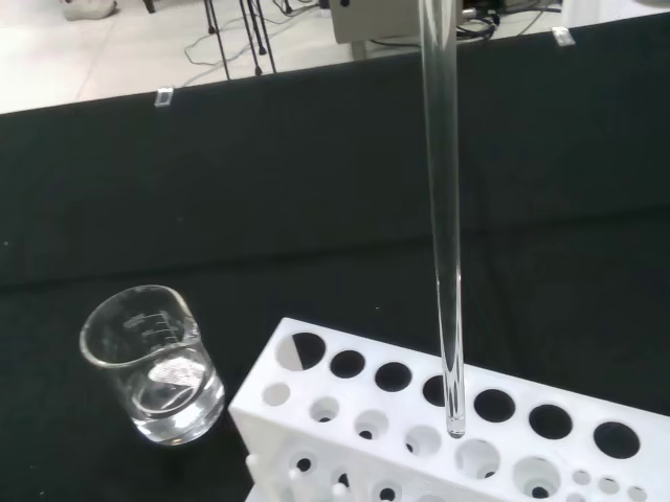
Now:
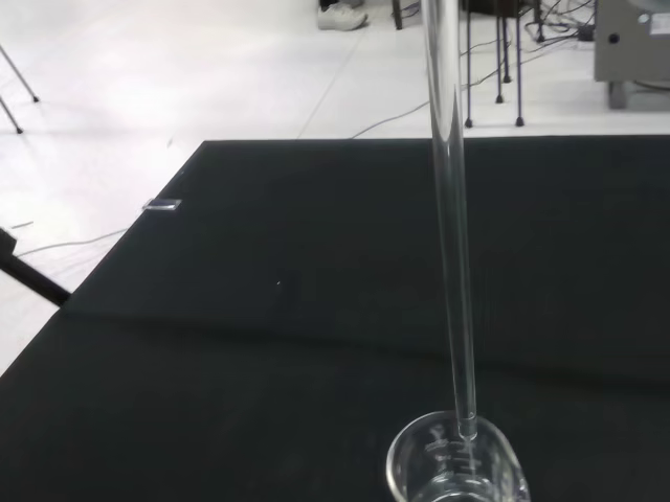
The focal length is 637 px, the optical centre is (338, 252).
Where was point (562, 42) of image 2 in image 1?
[308, 11]
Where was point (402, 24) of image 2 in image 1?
[154, 7]
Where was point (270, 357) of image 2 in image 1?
[2, 307]
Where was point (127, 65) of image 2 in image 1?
out of view
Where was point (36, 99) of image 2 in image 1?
out of view
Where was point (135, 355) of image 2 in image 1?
out of view
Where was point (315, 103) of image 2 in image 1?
[73, 94]
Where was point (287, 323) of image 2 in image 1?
[18, 275]
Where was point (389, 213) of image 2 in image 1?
[114, 164]
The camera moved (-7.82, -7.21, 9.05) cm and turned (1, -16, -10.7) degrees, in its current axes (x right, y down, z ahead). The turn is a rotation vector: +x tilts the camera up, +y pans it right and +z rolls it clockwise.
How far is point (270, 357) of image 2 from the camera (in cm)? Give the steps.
Match in image 1: (2, 307)
Lens distortion: small
Without the rotation = (2, 307) rotated by (-1, 16, 10.7) degrees = (199, 271)
Parallax in y = 271 − 357 = -86 px
Pixels from centre = 271 − 252 = 19 px
Depth = (focal length × move down − pixels from centre × move ahead) ÷ parallax = (637 × (-7.21) − 19 × 9.05) ÷ (-86) = (-4592.77 − 171.95) ÷ (-86) = -4764.72 ÷ (-86) = 55.4 cm
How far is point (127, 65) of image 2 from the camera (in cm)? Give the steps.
Match in image 1: out of view, so can't triangulate
Depth ≈ 316.2 cm
